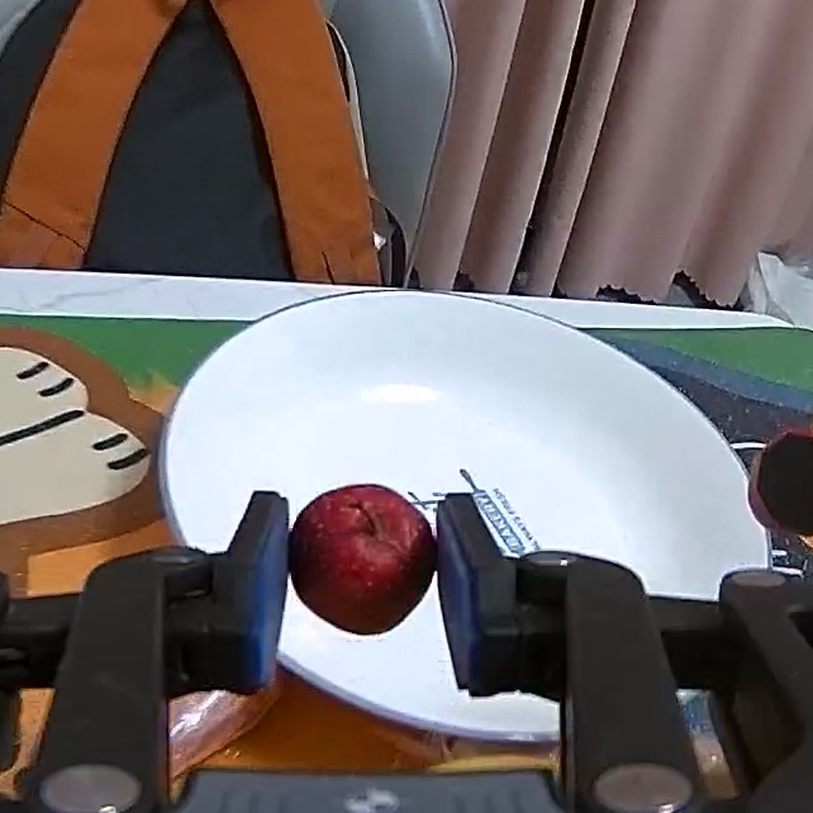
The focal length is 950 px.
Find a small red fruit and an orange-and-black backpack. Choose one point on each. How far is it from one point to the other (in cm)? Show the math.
Small red fruit: pixel (360, 557), depth ≈ 12.5 cm
Orange-and-black backpack: pixel (148, 123), depth ≈ 63.1 cm
Gap across the image ≈ 21.2 cm
Depth gap = 63.1 - 12.5 = 50.6 cm
Distance = √(gap across the image² + depth gap²) = √(21.2² + 50.6²) = 54.9 cm
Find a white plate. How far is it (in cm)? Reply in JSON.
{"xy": [415, 393], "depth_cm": 37.0}
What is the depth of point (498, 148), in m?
1.65
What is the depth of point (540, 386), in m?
0.38
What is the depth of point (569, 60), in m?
1.54
